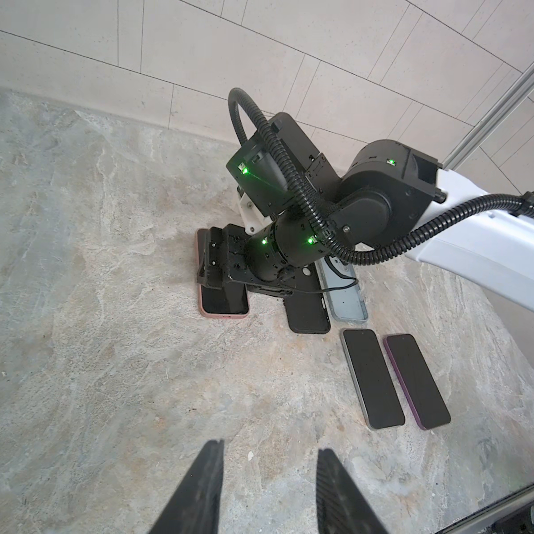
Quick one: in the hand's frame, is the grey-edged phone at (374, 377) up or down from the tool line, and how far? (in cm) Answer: Down by 24.8cm.
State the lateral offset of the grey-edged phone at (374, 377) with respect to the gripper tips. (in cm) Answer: Right by 17.4cm.
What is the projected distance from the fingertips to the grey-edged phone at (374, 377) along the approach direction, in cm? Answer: 29.8cm.
